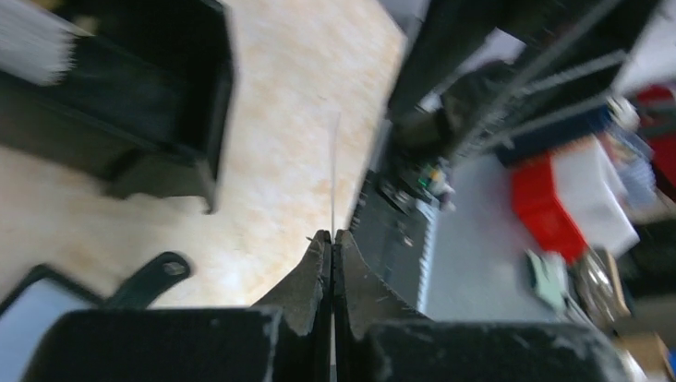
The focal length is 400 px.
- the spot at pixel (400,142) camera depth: 20 inches.
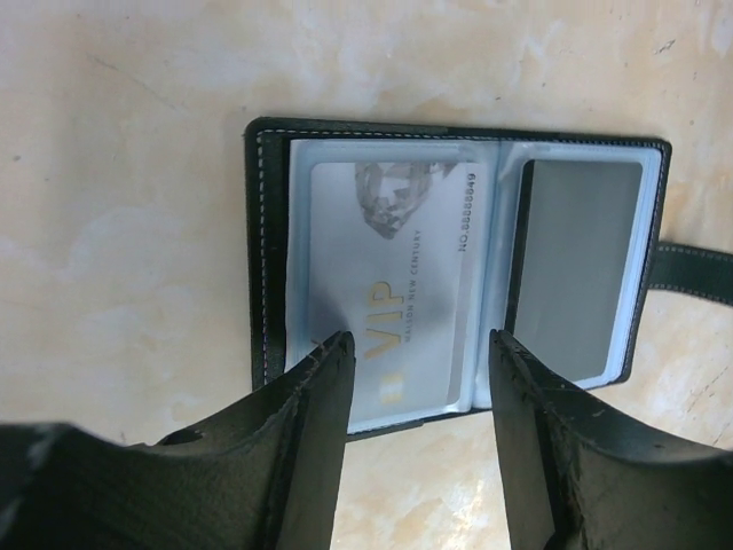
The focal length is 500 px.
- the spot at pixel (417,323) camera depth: 6 inches.
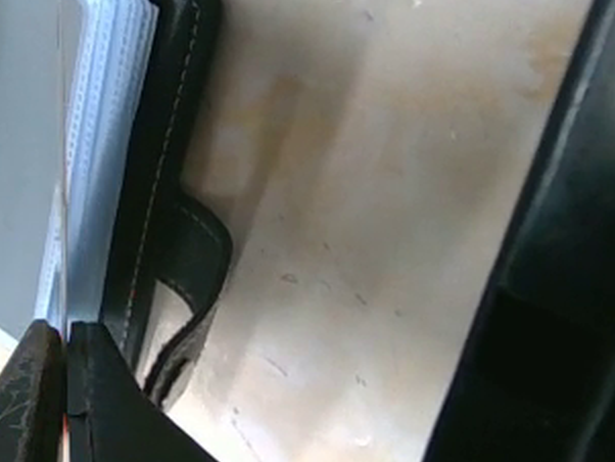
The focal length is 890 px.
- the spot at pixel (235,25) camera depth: 6 inches.
